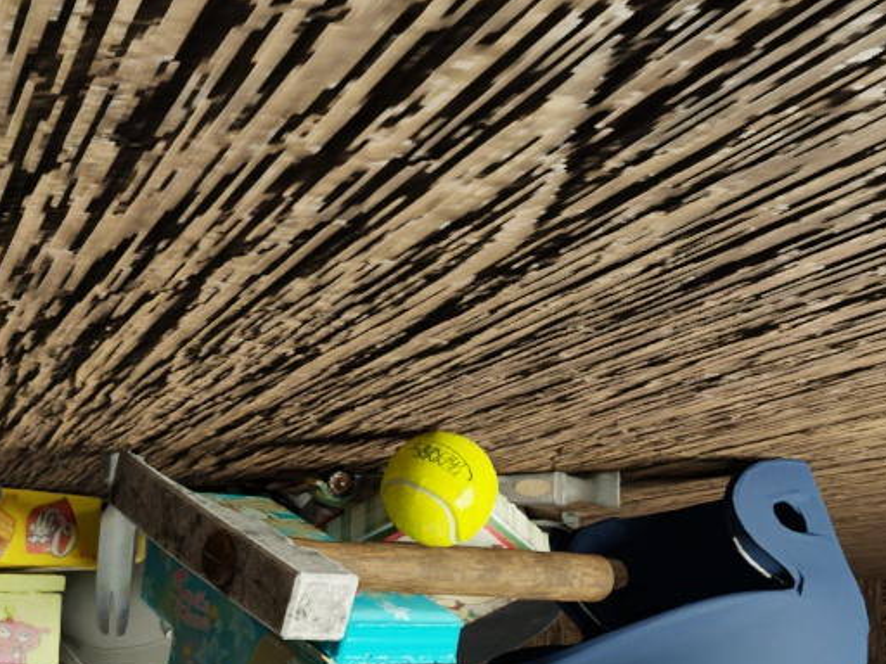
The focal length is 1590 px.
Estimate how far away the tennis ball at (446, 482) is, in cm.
91.0
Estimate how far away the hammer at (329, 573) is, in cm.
96.6
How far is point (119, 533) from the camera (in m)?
1.135
